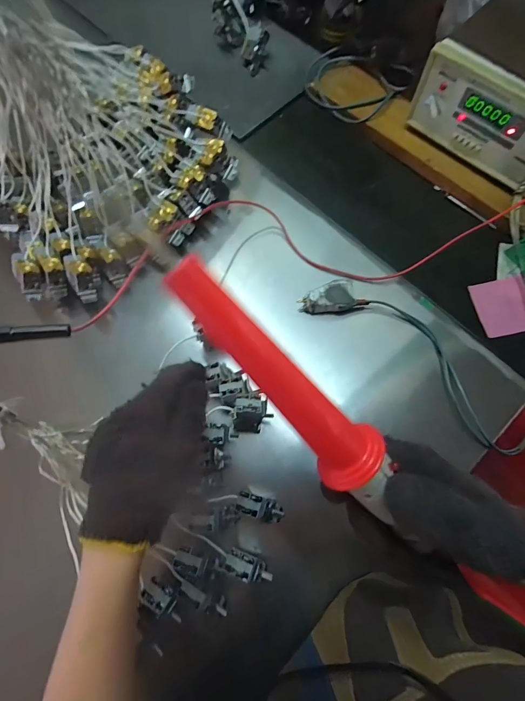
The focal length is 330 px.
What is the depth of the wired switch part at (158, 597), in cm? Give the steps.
Edge pixels: (156, 578), (156, 616)
Physical size ≈ 3.8 cm
Size in the image = 616 − 578 = 38 px
Depth = focal length × physical size / size in the image = 330 × 3.8 / 38 = 33.0 cm
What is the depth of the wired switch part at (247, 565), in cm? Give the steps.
Edge pixels: (216, 558), (271, 581)
Physical size ≈ 6.2 cm
Size in the image = √((271 − 216)² + (581 − 558)²) = 60 px
Depth = focal length × physical size / size in the image = 330 × 6.2 / 60 = 34.1 cm
